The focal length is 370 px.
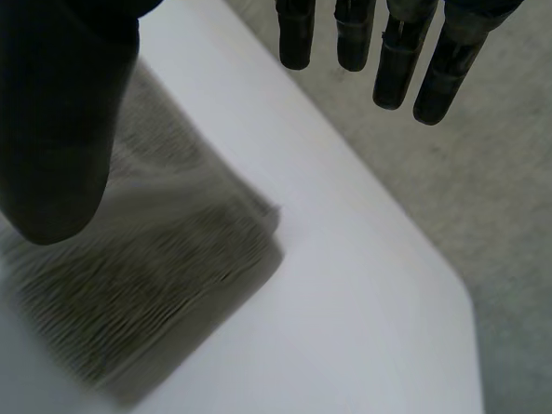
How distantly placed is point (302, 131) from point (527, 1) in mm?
354

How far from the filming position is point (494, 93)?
538 mm

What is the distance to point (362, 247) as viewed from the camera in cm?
43.7

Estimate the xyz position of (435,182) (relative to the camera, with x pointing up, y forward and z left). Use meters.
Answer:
(0.041, 0.617, -0.270)

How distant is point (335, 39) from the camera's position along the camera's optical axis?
1.979 feet

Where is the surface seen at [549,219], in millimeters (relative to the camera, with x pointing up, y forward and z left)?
(-19, 565, -430)

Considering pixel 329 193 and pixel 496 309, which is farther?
pixel 496 309

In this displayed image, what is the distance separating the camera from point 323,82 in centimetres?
63.6

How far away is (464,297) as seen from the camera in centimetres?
61.3

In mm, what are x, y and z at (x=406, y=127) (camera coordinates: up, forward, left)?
(132, 605, -218)

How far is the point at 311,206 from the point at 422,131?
302 mm

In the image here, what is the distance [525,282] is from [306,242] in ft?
1.568

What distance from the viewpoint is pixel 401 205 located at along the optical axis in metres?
0.651

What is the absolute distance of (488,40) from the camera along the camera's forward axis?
0.519 metres

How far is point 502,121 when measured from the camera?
0.547m

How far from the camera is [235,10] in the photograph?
656mm

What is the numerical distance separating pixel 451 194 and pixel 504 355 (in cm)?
32.8

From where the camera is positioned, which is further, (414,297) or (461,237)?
(461,237)

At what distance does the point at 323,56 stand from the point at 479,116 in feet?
0.887

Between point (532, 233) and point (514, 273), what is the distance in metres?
0.080
